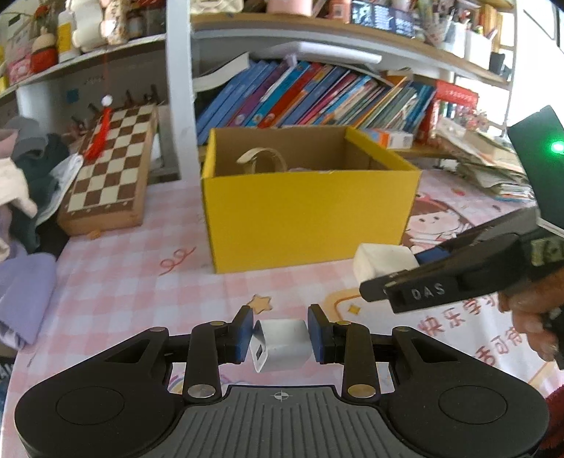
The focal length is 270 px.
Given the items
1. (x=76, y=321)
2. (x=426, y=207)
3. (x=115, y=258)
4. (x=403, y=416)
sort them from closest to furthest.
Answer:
(x=403, y=416) < (x=76, y=321) < (x=115, y=258) < (x=426, y=207)

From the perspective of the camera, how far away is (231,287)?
0.942ft

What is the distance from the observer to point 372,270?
0.21m

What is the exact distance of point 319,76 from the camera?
0.55 m

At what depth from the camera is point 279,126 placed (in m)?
0.59

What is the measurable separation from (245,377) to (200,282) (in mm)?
126

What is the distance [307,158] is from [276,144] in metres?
0.06

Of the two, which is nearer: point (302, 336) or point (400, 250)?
point (302, 336)

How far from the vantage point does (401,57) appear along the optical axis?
2.223ft

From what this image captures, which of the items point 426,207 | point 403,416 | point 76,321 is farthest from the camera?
point 426,207

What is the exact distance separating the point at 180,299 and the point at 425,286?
23.7 cm

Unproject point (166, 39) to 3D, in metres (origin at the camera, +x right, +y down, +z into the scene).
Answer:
(-0.201, -0.338, 0.365)

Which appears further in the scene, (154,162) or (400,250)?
(154,162)

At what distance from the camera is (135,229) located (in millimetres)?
373

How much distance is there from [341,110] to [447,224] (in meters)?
0.37

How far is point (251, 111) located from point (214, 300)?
44.4 centimetres

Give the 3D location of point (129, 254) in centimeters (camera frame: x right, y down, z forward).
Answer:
(-20.4, 3.2, 32.5)

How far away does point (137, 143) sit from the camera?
413 mm

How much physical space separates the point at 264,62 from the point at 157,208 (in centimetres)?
37.8

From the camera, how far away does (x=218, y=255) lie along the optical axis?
0.29 m

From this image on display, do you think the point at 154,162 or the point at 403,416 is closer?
the point at 403,416

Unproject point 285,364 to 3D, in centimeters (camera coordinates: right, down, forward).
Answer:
(0.2, 7.0, 13.0)

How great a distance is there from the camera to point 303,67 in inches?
20.92
